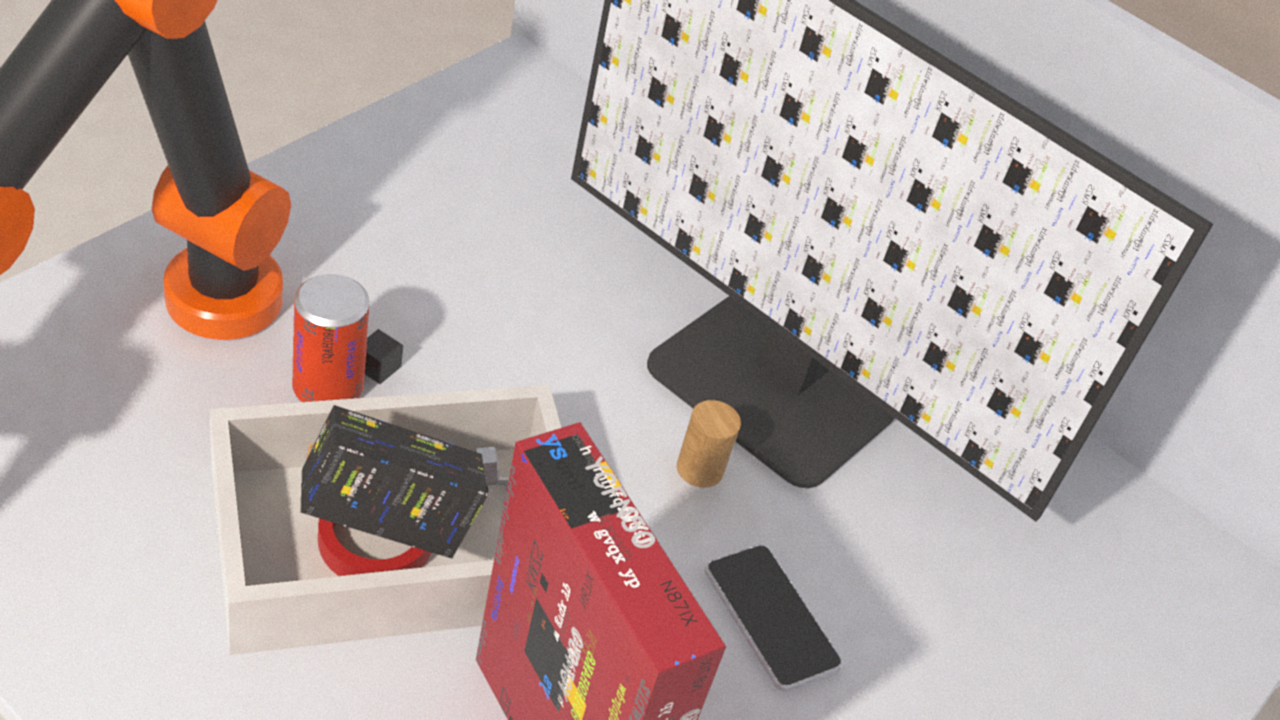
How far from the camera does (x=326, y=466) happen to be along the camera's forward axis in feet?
4.06

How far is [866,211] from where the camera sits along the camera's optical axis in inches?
54.43

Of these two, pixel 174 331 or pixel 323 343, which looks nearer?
pixel 323 343

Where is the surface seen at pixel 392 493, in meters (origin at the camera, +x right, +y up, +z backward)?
(-0.199, -0.107, -1.262)

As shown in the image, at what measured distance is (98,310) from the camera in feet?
4.93

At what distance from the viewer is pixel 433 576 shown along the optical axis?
1.27 metres

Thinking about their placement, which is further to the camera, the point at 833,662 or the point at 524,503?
the point at 833,662

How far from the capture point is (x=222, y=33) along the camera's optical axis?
2.95 meters

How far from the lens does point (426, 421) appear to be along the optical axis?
4.626 ft

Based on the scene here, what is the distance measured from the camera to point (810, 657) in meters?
1.36

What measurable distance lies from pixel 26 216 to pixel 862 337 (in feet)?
2.40

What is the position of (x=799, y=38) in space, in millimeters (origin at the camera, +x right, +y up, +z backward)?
(136, 274, -1340)

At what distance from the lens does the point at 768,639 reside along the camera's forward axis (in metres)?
1.37

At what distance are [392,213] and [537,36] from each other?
364 millimetres

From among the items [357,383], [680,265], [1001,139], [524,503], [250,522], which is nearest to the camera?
[524,503]

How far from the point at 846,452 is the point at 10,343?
31.30 inches

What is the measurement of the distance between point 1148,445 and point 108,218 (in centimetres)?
172.5
